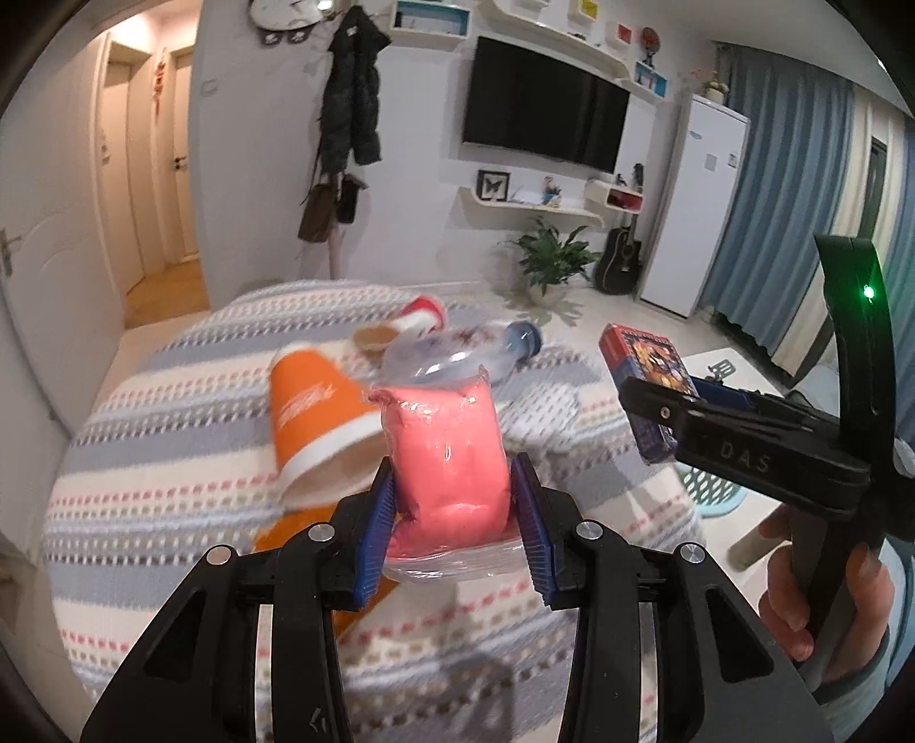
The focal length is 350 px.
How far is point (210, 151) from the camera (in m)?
1.068
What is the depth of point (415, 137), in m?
1.435
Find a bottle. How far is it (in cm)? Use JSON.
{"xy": [440, 357], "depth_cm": 28.7}
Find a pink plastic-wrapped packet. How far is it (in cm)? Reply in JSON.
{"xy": [443, 434], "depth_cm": 10.8}
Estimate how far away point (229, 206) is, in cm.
128.9
